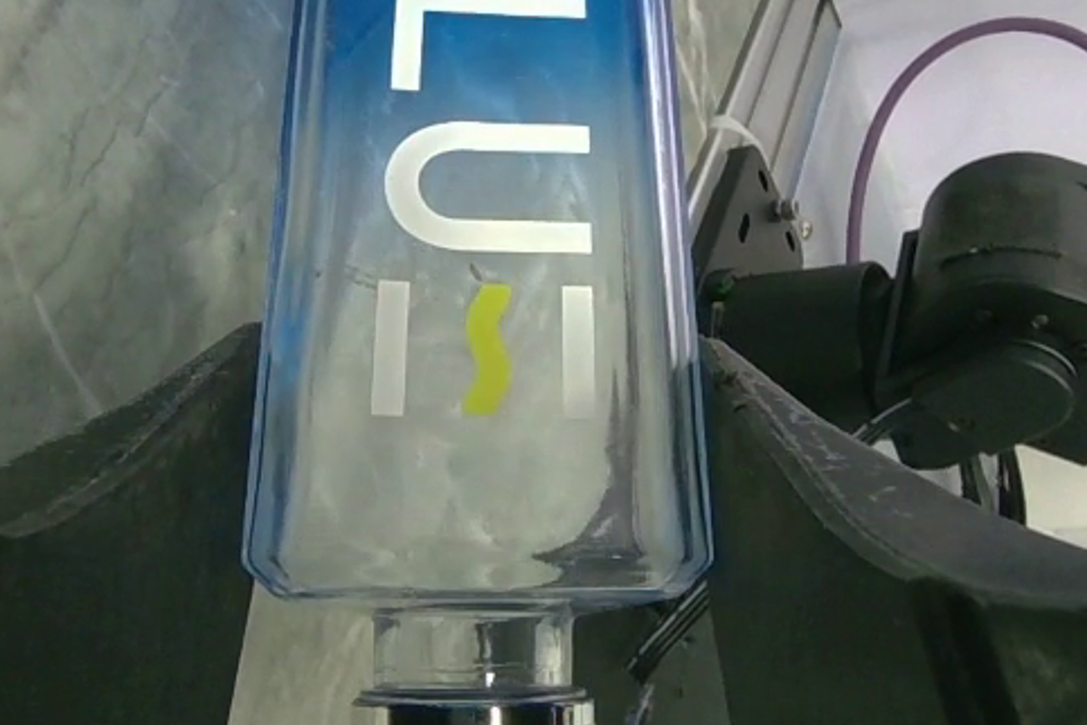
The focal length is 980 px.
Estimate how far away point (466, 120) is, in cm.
14.6
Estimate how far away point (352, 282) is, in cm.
13.2
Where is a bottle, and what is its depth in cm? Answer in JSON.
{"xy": [475, 476], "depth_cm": 12.2}
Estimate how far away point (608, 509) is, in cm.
12.2
